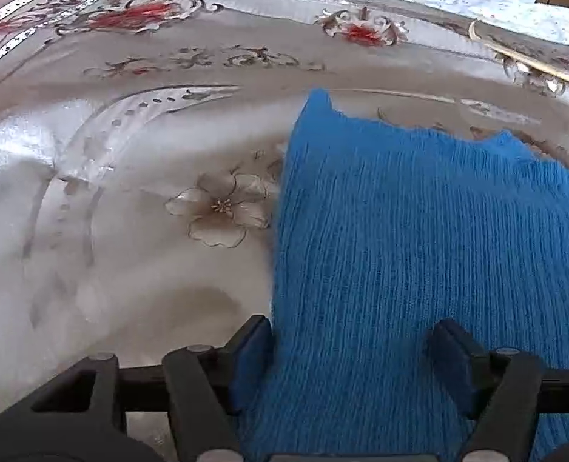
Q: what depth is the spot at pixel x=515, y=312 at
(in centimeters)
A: The spot at pixel x=515, y=312 sits 15.3 cm from the camera.
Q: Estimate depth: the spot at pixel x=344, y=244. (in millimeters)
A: In camera coordinates, the spot at pixel x=344, y=244 has a depth of 181 mm.
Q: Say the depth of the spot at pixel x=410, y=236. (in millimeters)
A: The camera sees the spot at pixel x=410, y=236 at a depth of 185 mm.
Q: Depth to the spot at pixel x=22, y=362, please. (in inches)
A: The spot at pixel x=22, y=362 has a depth from the camera of 5.5 in.
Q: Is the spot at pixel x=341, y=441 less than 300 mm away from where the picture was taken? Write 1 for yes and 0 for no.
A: 1
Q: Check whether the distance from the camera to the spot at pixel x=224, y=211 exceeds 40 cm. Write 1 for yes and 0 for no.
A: 0
